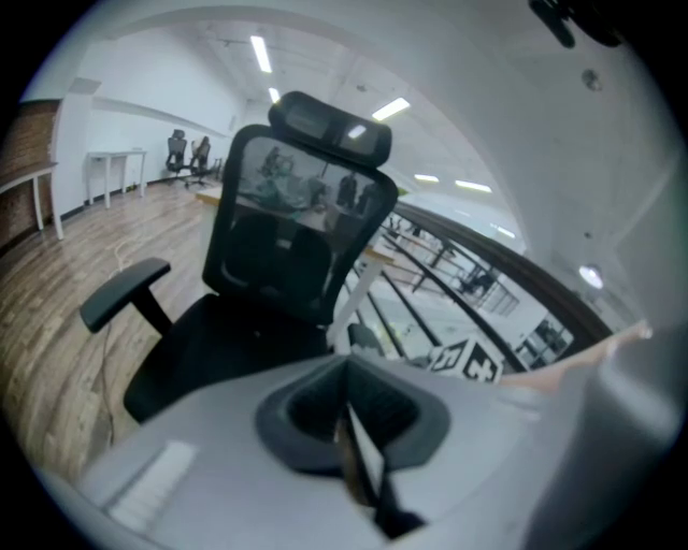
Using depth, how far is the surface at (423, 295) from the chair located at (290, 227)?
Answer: 251.4 centimeters
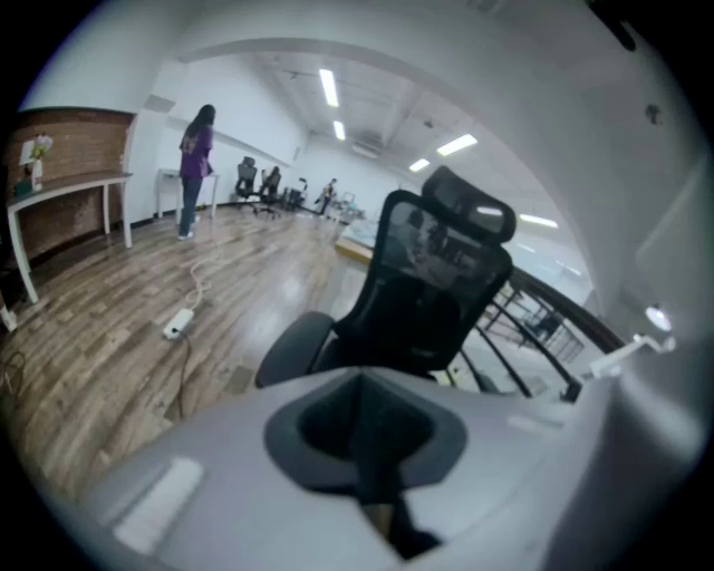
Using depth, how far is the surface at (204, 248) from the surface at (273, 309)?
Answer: 123.9 centimeters
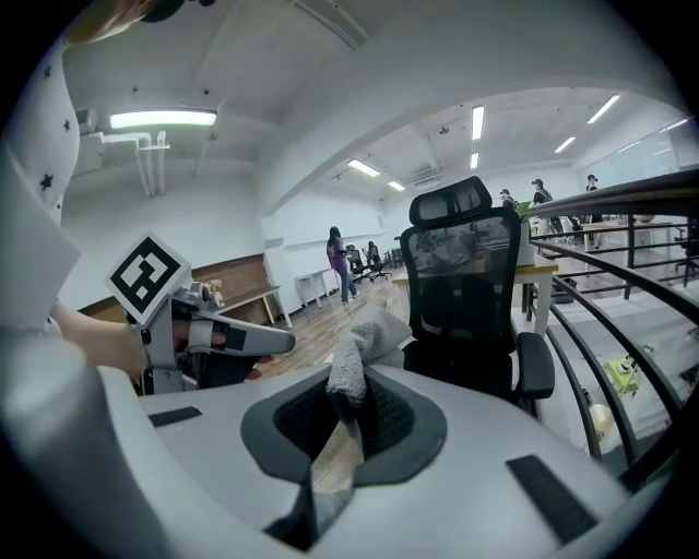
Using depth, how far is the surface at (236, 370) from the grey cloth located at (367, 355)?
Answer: 13.7 centimeters
